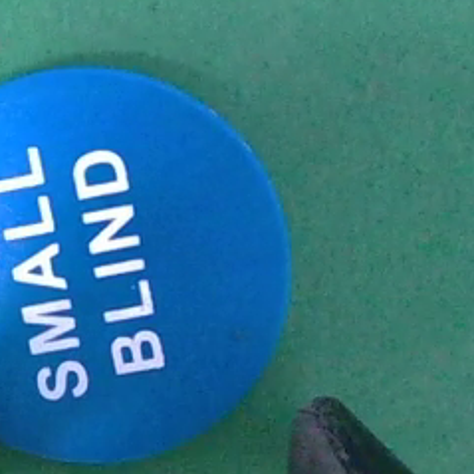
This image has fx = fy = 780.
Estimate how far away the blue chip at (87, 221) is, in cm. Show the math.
True size ≈ 4.8 cm
Edges: (87, 68), (87, 463)
Apparent size = 463 - 68 = 395 px
Distance = focal length · true size / apparent size = 780 · 4.8 / 395 = 9.5 cm
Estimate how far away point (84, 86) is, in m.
0.090
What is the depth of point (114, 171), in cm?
9.1
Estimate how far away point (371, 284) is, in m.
0.097
